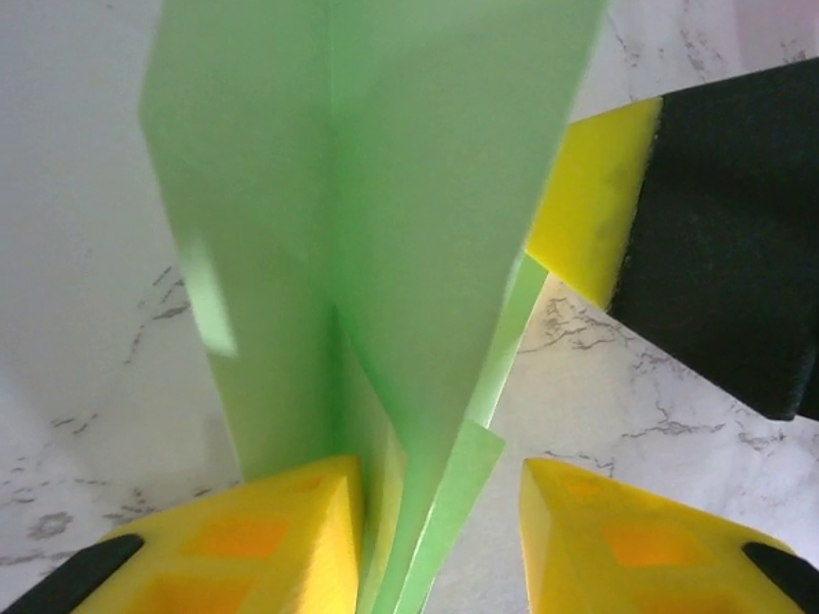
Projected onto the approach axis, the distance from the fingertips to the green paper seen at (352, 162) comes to 3.4 centimetres.
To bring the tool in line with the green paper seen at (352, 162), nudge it left.
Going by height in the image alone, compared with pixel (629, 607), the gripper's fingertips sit higher.
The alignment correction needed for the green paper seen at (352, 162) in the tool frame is 1.8 centimetres left and 4.8 centimetres up.
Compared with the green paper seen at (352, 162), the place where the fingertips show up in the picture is lower.
